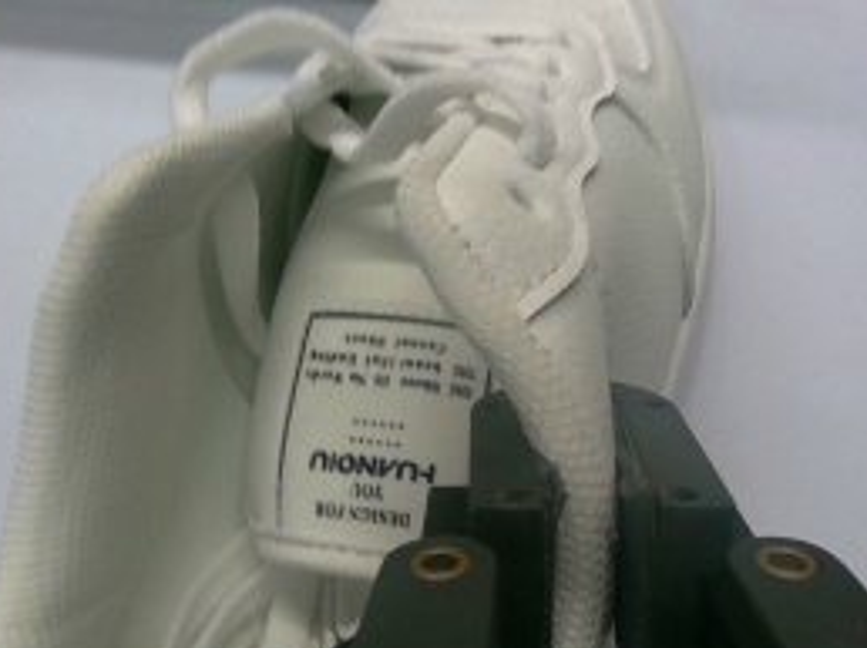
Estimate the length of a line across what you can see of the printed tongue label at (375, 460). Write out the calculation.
Real span ≈ 3.7 cm
Opposite edges: (361, 545), (401, 320)
Span in the image = sqrt((401 - 361)^2 + (545 - 320)^2) = 229 px
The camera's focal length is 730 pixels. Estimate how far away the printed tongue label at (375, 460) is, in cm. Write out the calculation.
Distance = focal length * real span / span in the image = 730 * 3.7 / 229 = 11.8 cm
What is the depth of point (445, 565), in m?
0.074
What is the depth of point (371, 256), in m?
0.127
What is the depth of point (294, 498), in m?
0.118
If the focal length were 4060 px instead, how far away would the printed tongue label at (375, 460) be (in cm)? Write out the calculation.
Distance = focal length * real span / span in the image = 4060 * 3.7 / 229 = 65.6 cm
